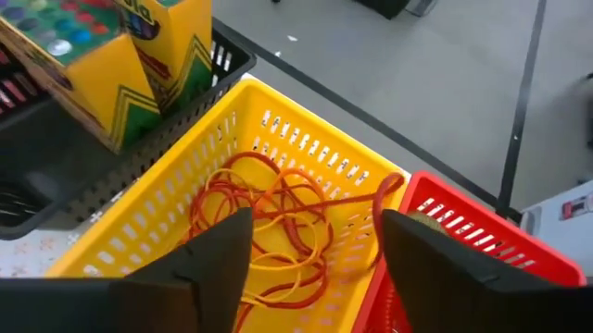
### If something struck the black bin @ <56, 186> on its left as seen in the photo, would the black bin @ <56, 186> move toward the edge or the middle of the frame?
the middle

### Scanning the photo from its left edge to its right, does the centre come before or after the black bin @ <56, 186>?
after

